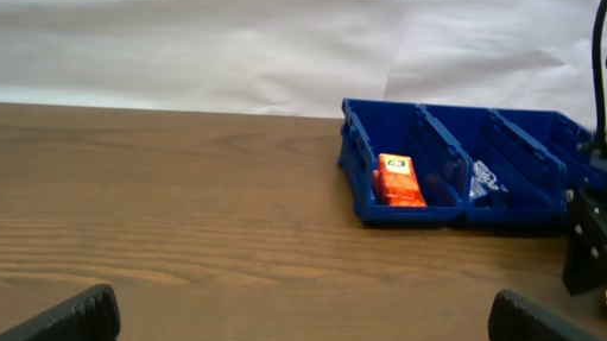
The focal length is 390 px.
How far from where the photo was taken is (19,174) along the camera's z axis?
42.1 cm

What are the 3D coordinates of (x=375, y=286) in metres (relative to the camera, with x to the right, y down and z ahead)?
(0.062, 0.100, 0.332)

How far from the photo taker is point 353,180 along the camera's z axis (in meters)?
0.437

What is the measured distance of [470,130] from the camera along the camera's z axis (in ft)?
1.699

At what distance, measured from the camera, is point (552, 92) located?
25.59 inches

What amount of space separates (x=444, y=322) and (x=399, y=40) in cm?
41.4

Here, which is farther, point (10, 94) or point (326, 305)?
point (10, 94)

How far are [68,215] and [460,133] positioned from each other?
1.558 ft

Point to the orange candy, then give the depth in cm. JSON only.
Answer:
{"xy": [399, 178], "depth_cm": 40.1}

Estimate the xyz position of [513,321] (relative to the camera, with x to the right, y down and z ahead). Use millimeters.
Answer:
(44, 32, 82)

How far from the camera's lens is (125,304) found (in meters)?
0.289

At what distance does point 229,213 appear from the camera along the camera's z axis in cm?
40.0

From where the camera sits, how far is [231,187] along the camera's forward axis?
17.30 inches

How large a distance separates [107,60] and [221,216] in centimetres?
33.6

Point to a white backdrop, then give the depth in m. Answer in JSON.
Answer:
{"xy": [163, 38], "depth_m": 0.547}

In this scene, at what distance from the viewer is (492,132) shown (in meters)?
0.487

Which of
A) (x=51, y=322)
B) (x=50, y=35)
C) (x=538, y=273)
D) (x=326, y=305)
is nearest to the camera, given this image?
(x=51, y=322)

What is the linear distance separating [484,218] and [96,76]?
557 millimetres

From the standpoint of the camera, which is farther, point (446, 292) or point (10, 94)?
point (10, 94)
